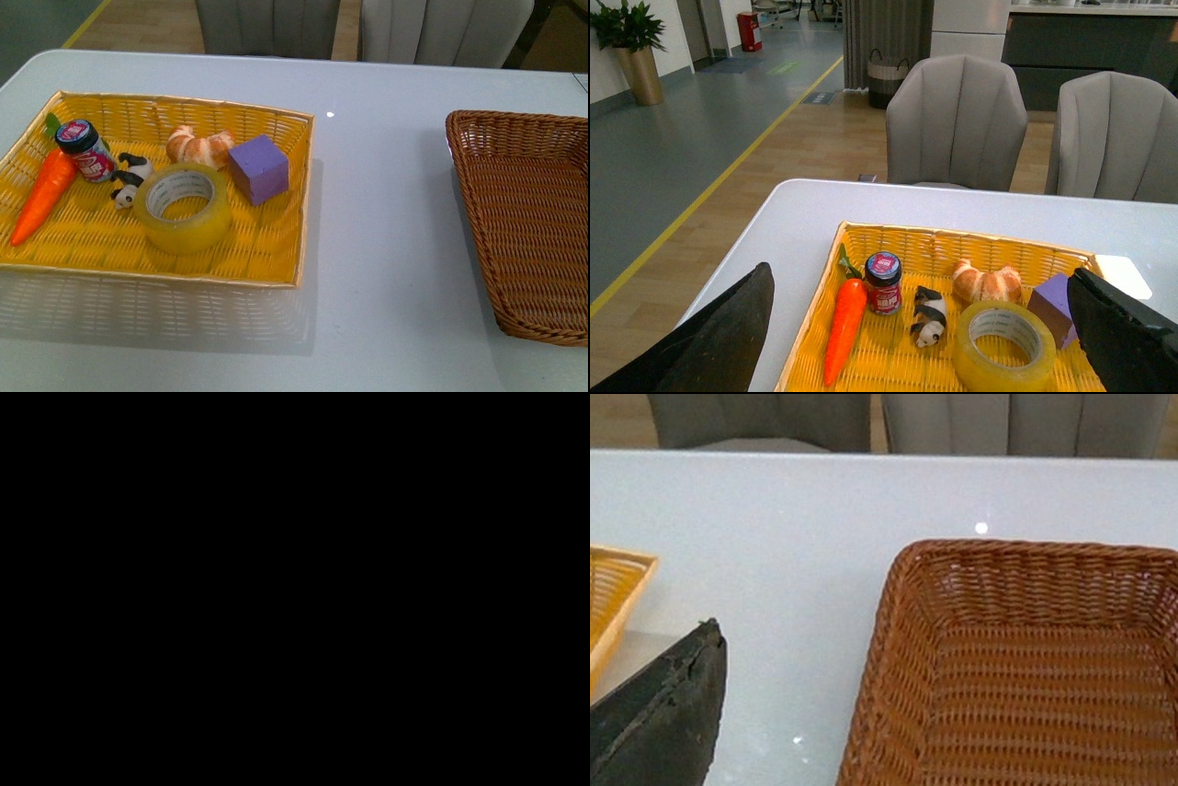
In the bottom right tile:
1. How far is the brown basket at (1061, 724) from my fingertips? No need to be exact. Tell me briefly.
About 16 inches.
